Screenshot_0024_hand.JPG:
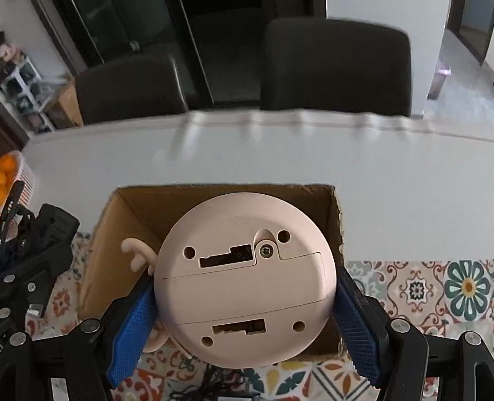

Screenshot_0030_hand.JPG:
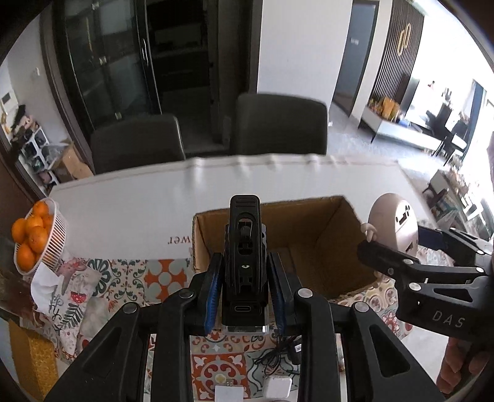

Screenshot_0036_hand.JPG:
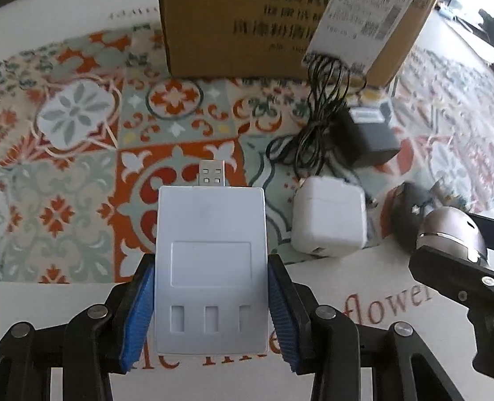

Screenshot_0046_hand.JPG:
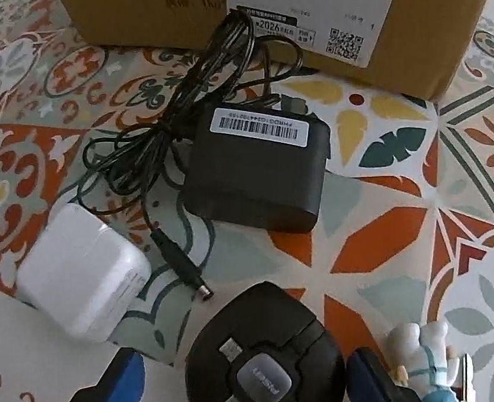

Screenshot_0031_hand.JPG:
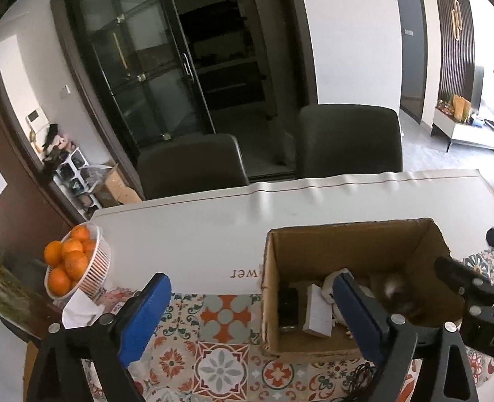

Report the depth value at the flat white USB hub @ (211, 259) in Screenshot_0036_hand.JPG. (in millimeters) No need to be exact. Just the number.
110
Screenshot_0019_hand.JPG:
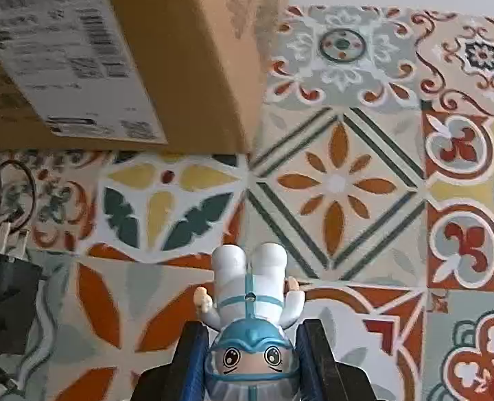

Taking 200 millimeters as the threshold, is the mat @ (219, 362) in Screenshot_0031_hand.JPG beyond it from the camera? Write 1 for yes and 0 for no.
1
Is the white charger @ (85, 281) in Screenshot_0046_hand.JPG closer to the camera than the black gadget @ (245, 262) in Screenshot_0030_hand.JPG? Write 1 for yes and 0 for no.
0
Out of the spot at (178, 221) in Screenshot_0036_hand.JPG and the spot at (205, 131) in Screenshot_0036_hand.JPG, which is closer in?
spot at (178, 221) in Screenshot_0036_hand.JPG
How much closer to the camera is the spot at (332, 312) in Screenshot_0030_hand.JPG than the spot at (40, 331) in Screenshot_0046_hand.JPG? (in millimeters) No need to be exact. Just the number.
73
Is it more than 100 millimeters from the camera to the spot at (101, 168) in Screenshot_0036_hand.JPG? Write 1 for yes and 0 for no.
1
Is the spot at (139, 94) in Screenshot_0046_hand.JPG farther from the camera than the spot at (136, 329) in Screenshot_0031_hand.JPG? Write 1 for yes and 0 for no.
1
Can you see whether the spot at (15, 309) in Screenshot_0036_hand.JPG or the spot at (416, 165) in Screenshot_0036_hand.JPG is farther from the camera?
spot at (416, 165) in Screenshot_0036_hand.JPG
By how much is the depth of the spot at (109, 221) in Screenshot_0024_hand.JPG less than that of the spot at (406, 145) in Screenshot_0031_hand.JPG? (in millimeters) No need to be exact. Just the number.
1489
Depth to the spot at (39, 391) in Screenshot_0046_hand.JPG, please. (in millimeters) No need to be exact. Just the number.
129
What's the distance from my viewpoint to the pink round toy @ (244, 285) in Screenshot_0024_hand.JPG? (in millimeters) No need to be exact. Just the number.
93
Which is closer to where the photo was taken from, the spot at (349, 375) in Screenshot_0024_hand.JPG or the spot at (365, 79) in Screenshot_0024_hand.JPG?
spot at (349, 375) in Screenshot_0024_hand.JPG
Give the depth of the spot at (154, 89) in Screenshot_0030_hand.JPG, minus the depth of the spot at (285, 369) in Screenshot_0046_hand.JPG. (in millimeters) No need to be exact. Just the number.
943
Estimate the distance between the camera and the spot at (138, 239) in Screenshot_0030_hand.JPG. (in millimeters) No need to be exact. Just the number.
382
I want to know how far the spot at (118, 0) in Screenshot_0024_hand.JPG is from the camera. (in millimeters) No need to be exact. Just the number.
1096
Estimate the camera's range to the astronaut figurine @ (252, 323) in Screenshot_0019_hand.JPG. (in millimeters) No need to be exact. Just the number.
108
